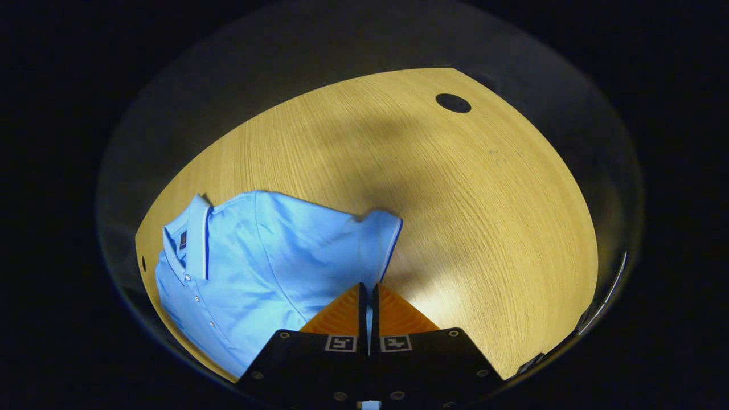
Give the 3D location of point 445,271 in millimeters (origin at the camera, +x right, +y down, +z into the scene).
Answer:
(66, 58, 133)

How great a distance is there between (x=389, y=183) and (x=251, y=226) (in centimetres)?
14.5

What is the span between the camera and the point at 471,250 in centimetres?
13.5

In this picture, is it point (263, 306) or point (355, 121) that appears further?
point (355, 121)

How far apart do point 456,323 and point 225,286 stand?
236mm

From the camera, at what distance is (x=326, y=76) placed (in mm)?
217

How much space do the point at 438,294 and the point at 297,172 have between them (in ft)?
0.610

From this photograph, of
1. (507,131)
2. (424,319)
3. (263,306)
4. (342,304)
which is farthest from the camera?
(507,131)

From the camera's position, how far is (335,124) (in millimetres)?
190

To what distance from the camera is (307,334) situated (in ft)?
0.204

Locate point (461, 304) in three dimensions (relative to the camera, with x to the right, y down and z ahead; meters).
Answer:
(0.083, 0.093, 0.121)

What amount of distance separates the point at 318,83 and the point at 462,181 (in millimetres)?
274

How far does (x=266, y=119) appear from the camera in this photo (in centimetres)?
21.3

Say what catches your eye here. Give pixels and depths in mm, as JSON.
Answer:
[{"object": "wooden table", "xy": [455, 199], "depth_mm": 150}, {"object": "shirt", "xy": [256, 268], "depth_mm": 145}]

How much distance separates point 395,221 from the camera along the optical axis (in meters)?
0.145

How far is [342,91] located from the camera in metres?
0.213

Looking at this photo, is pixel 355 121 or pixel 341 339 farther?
pixel 355 121

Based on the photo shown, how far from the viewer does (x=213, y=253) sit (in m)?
0.151
